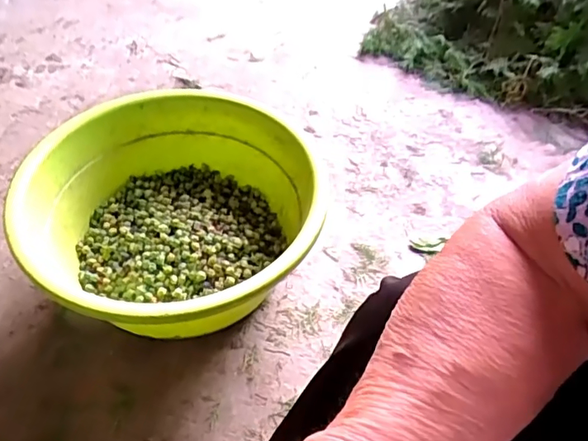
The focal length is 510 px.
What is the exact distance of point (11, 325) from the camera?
763mm

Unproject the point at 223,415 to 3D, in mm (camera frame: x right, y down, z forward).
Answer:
(-96, 265, 692)

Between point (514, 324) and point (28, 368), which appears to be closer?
point (514, 324)

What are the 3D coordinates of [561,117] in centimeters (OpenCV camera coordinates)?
(60.7, -23.4, 116.3)

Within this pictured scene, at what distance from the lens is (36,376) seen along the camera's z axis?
71.8cm

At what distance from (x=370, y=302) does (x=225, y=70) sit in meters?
1.014

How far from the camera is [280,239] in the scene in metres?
0.842

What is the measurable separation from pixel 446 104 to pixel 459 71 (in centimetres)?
10.9

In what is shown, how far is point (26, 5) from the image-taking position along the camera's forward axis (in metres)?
1.404

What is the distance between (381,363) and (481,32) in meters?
1.276

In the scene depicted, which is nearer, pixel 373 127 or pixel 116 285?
pixel 116 285

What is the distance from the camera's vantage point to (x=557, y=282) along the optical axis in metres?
0.244

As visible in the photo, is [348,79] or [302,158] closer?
[302,158]

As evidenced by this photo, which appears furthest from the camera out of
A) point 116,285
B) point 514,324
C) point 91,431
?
point 116,285

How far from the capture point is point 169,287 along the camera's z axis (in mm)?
762

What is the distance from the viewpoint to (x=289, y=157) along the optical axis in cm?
82.5

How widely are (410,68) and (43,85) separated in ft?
2.941

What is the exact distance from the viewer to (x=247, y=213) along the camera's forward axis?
862 mm

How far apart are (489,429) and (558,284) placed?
7.5 cm

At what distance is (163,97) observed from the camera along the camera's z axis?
850mm

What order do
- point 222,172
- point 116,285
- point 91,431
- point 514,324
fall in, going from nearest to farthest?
point 514,324
point 91,431
point 116,285
point 222,172

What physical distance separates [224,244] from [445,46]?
0.844m

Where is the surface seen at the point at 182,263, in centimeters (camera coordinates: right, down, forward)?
(-17.1, 6.7, 77.6)
